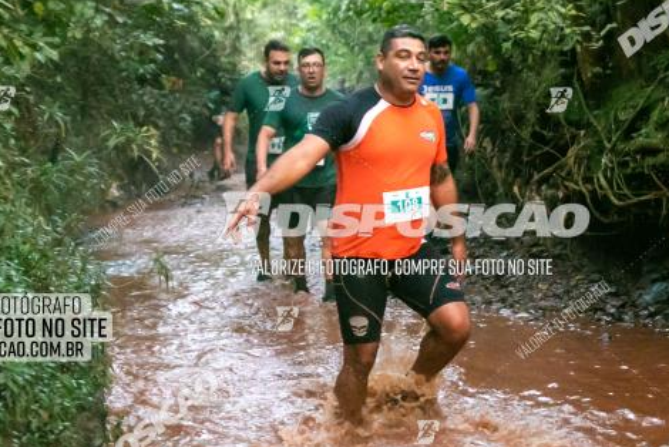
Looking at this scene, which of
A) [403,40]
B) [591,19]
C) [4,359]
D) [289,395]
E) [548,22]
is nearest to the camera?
[4,359]

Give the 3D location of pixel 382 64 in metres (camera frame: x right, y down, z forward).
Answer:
(0.25, -0.83, 5.29)

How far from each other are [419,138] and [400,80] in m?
0.34

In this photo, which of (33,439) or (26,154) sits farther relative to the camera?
(26,154)

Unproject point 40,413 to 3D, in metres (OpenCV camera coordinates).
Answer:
(-1.27, 0.83, 4.47)

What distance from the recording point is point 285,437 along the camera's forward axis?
574 cm

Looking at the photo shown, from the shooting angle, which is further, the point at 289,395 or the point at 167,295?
the point at 167,295

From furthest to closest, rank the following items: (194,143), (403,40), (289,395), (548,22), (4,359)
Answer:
(194,143), (548,22), (289,395), (403,40), (4,359)

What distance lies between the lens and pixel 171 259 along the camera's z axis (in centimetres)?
1121

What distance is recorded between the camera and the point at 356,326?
212 inches

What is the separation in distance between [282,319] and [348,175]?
11.2 ft

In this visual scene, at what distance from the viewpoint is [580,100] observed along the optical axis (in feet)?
30.8

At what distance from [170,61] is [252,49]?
7.18 meters

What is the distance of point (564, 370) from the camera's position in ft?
22.9

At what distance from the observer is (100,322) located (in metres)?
5.58

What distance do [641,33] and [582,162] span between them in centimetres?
125

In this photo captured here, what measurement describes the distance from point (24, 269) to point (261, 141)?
11.2 feet

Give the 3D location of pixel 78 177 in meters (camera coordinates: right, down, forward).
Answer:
(-1.89, -0.34, 7.67)

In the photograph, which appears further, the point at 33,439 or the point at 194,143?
the point at 194,143

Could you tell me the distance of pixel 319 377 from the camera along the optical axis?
696 cm

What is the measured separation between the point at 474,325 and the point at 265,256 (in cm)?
224

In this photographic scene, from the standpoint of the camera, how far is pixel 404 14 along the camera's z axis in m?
11.5

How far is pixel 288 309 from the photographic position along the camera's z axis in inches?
346
